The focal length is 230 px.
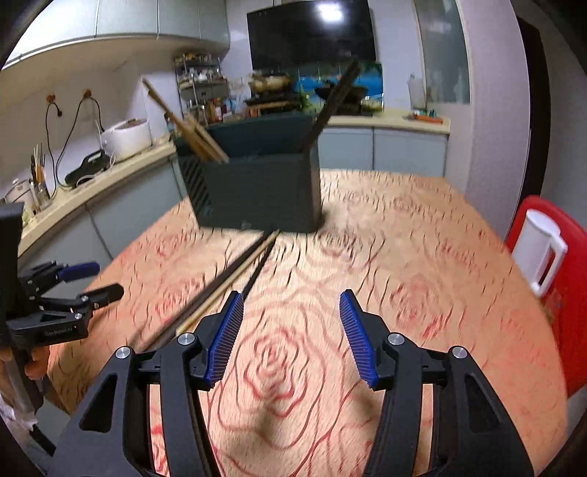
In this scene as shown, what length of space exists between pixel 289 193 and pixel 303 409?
9.57 inches

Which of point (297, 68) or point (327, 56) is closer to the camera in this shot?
point (327, 56)

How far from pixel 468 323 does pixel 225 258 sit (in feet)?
0.992

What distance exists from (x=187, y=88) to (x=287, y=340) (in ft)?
5.380

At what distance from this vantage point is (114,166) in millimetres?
784

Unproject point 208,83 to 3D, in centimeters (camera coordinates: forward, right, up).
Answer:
(122.9, -58.5, 110.6)

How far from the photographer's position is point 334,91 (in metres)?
0.188

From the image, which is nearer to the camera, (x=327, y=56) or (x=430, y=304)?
(x=430, y=304)

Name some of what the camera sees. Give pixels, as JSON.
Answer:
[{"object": "white cup", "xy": [539, 253]}]

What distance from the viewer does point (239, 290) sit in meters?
0.244

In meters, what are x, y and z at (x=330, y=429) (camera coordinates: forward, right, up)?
(0.115, 0.027, -0.132)

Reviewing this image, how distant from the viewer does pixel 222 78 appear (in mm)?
1321

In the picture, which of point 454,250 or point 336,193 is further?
point 336,193

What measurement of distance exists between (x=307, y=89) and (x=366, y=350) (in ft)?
5.619

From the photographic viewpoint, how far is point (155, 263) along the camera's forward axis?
30.2 centimetres

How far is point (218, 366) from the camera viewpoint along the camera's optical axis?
71mm

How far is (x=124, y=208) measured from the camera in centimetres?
64.3

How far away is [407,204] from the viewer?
0.373 metres
